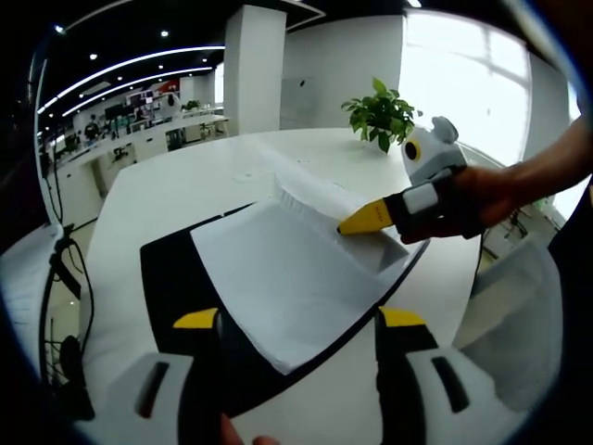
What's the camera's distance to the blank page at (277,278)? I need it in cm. 25.8
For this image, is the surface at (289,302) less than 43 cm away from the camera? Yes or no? yes
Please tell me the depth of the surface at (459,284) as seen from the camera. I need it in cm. 25.0
